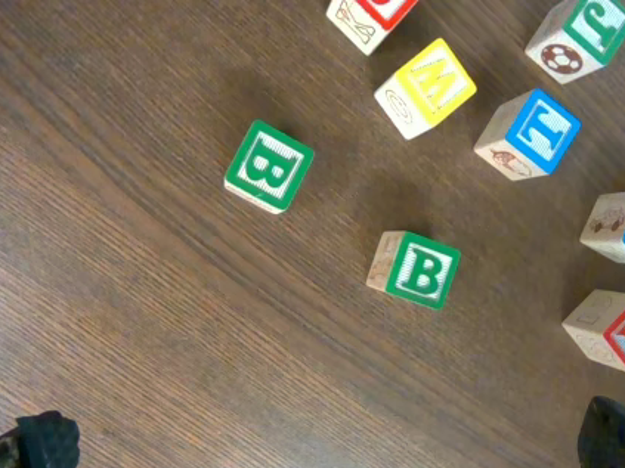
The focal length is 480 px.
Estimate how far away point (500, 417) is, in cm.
26.6
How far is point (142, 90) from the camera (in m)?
0.223
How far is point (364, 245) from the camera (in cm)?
24.6
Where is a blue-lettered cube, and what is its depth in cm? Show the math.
Location: (531, 132)
Opposite edges: (497, 112), (560, 161)
Size in the image = sqrt((560 - 497)^2 + (161 - 112)^2) = 80 px
True size ≈ 3.9 cm
Distance = focal length * true size / size in the image = 480 * 3.9 / 80 = 23.4 cm
